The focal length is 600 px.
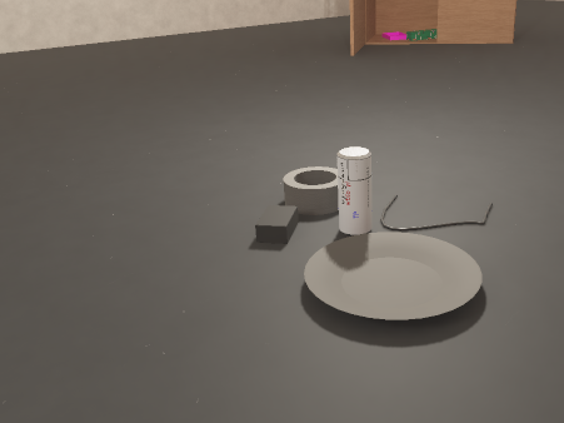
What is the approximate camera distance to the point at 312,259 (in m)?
0.852

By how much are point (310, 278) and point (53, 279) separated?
1.241 feet

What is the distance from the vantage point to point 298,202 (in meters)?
1.044

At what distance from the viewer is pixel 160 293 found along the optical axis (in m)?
0.836

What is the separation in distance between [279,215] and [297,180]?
0.471 feet

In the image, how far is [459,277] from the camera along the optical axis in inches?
31.40

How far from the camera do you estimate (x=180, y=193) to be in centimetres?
117.7

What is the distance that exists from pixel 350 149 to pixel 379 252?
0.167 m

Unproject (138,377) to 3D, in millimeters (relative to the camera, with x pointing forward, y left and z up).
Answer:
(674, 157, -182)

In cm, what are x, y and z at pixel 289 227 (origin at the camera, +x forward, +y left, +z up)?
(95.5, -1.2, -2.5)

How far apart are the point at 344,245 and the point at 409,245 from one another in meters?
0.096

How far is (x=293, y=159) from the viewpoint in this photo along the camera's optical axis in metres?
1.322

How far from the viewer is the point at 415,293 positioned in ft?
2.569

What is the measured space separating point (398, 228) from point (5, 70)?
2235 millimetres

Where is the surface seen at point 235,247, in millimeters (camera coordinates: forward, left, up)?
(950, 72, -56)

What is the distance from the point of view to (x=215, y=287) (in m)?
0.841

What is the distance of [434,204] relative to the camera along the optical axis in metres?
1.051

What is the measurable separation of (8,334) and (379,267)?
1.608 ft
